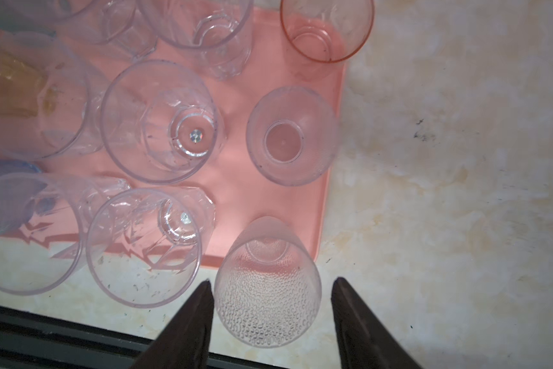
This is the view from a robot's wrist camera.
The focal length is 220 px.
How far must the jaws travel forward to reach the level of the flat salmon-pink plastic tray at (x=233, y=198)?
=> For the fingertips to be even with the flat salmon-pink plastic tray at (x=233, y=198), the arm must advance 5.8 in.
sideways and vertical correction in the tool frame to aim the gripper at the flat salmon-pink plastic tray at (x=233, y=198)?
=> The alignment correction needed for the flat salmon-pink plastic tray at (x=233, y=198) in the gripper's own frame is 1.7 in to the left and 2.1 in down.
